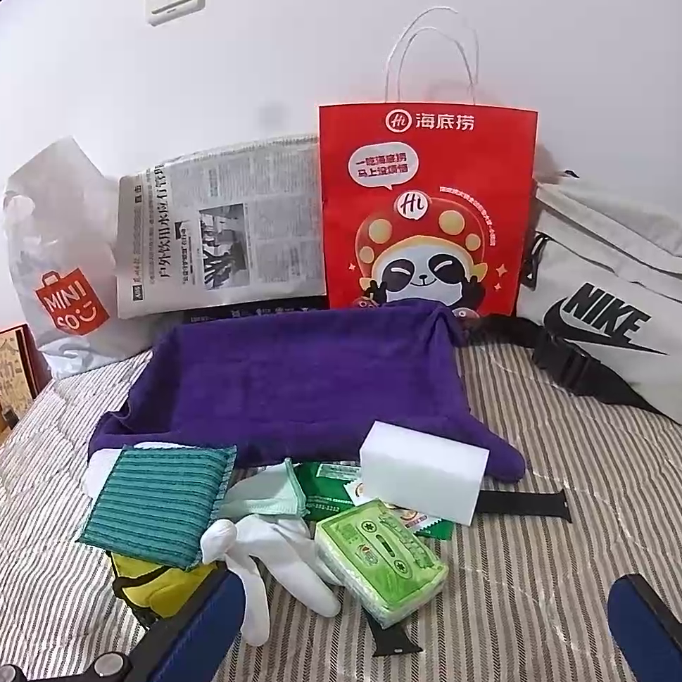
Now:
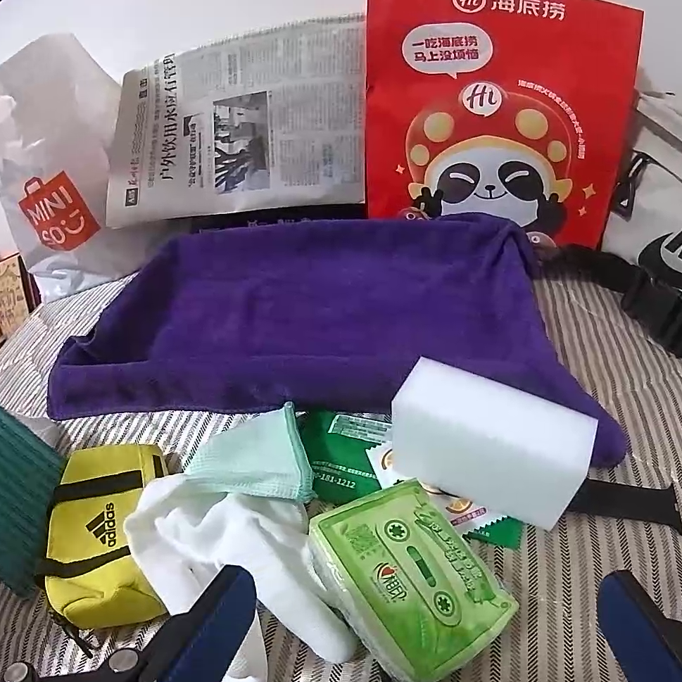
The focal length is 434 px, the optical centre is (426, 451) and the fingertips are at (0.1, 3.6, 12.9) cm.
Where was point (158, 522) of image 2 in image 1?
[202, 540]
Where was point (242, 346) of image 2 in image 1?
[244, 416]
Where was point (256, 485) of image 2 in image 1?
[270, 507]
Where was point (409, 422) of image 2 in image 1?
[372, 464]
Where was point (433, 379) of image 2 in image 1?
[384, 435]
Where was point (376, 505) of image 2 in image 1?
[355, 513]
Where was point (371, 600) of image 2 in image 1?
[357, 565]
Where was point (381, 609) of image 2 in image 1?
[363, 569]
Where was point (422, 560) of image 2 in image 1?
[386, 542]
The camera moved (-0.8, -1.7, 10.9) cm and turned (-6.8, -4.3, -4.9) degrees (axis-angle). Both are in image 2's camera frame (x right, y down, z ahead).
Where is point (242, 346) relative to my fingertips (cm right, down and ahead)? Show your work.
Match in image 1: (244, 416)
Lens distortion: large, but it mostly cancels out here
Corrected for the turn = (244, 416) rotated by (6.8, 4.3, 4.9) degrees = (284, 351)
Shift in x = 284 - 242 = 42 px
Pixels from centre = 284 - 426 = -142 px
Depth = (focal length · move right - pixels from centre · move ahead) / shift = (434 · (-0.8) - (-142) · 10.9) / 42 = (-347.2 - (-1547.8)) / 42 = 1200.6 / 42 = 28.6 cm
Right of the camera ≈ -13.2 cm
Down from the camera ≈ -7.5 cm
Offset = (right, down, depth) - fingertips = (-13.2, -7.5, 28.6) - (0.1, 3.6, 12.9) = (-13.3, -11.1, 15.7) cm
Is that point where the fingertips would close? no
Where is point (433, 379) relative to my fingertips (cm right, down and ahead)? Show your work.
Match in image 1: (384, 435)
Lens distortion: too large to triangulate
Estimated depth ≈ 17.4 cm
Right of the camera = (x - centre x) · depth / focal length = (433 - 426) · 17.4 / 434 = 0.3 cm
Down from the camera = (y - centre y) · depth / focal length = (379 - 451) · 17.4 / 434 = -2.9 cm
Offset = (right, down, depth) - fingertips = (0.3, -2.9, 17.4) - (0.1, 3.6, 12.9) = (0.2, -6.5, 4.5) cm
Is that point where the fingertips would close? no
